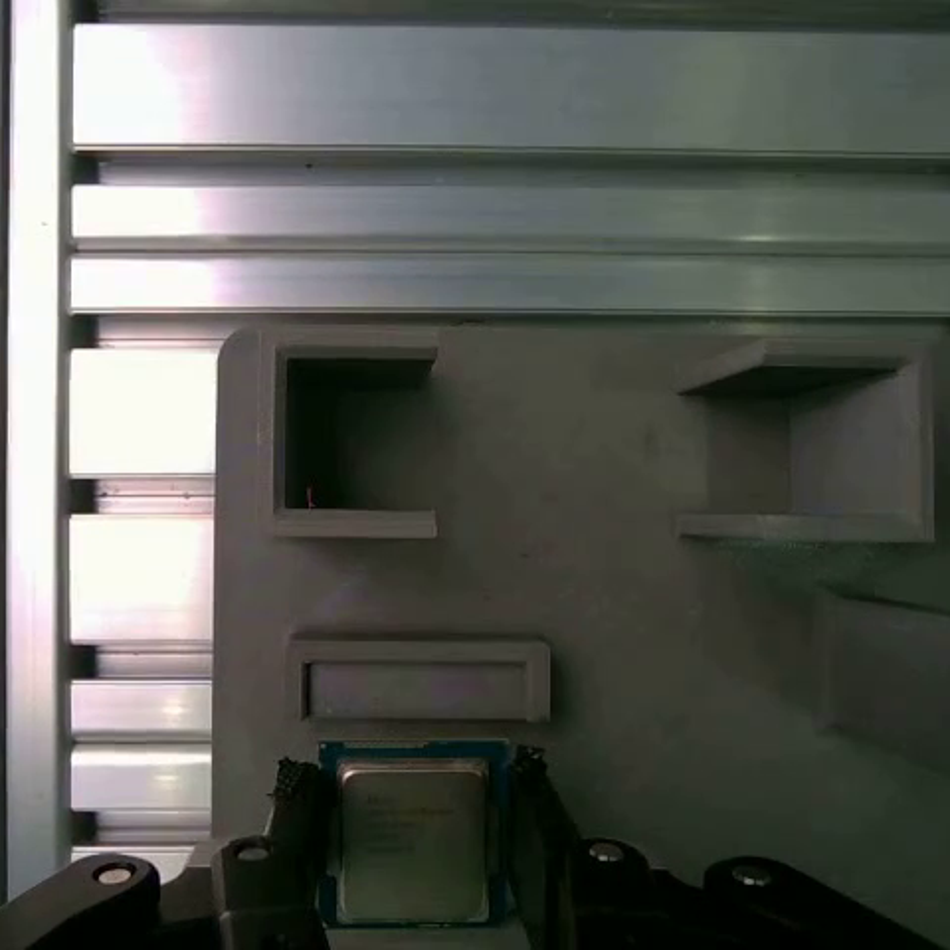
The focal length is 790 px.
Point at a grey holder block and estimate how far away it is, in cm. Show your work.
Position in the image: (818, 424)
Endpoints: (709, 440), (933, 440)
Span in pixels = 933 − 709 = 224 px
True span ≈ 4.7 cm
Distance from the camera = focal length × true span ÷ span in pixels = 790 × 4.7 ÷ 224 = 16.6 cm
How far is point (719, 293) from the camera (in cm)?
19.3
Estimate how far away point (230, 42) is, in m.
0.191
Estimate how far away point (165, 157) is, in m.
0.193
